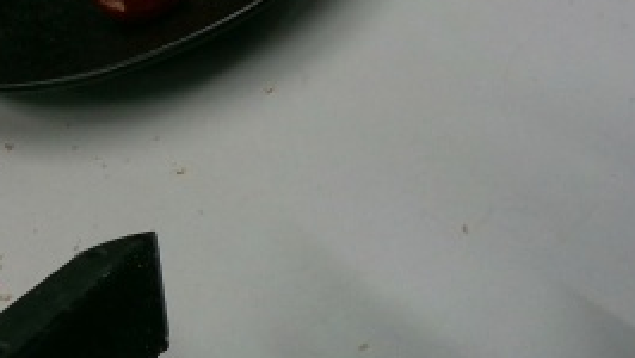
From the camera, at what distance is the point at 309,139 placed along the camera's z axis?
0.16 metres

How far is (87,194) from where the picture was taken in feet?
0.54

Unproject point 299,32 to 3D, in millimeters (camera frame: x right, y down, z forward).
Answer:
(-6, -52, 191)

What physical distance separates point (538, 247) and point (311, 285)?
0.06 meters

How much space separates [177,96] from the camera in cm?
18.4

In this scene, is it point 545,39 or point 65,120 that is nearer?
point 545,39

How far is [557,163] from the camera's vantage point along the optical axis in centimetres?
13.2

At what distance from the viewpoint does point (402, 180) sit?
0.14 metres

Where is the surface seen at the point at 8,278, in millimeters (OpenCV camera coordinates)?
(-87, 28, 153)

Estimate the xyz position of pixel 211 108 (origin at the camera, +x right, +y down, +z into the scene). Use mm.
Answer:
(-34, -23, 177)

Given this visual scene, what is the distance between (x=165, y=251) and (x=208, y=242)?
0.01 m

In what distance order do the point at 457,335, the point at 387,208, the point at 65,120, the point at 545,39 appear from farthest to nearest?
1. the point at 65,120
2. the point at 545,39
3. the point at 387,208
4. the point at 457,335

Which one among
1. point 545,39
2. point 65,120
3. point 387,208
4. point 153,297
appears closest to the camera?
point 153,297

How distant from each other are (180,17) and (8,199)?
0.08 meters

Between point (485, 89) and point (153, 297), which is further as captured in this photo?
point (485, 89)

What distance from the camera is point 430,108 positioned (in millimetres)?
154

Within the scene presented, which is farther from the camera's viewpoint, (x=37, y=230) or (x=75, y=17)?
(x=75, y=17)

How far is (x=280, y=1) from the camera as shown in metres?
0.20

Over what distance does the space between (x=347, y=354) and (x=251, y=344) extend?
0.92 inches

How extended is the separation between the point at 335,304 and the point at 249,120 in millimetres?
72

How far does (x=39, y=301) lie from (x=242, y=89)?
119mm

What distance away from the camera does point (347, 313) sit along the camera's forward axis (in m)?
0.12

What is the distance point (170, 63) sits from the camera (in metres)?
0.20
